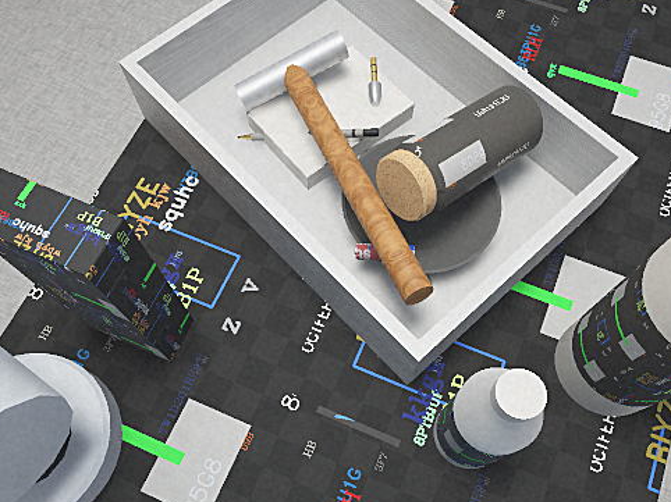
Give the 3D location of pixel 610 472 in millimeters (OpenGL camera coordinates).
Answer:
(221, -178, -455)

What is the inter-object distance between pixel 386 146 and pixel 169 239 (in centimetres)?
22.3

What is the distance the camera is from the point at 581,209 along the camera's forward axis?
47.7 centimetres

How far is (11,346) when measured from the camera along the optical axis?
50.5 cm

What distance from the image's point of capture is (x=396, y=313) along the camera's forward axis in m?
0.514

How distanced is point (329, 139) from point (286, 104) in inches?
3.73

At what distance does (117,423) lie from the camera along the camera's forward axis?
0.460 m

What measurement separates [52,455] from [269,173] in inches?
12.54

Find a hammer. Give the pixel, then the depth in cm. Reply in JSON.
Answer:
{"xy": [338, 155], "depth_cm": 50.8}

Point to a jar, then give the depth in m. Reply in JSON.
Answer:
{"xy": [458, 153], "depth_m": 0.474}

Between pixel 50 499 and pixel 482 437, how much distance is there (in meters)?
0.316

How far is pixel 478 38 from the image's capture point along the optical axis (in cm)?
55.8

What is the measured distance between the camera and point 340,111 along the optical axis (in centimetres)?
58.4

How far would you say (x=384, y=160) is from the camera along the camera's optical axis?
18.84 inches

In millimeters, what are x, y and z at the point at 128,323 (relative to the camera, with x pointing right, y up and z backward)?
(-148, -52, -412)

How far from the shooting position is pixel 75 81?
1.461 metres
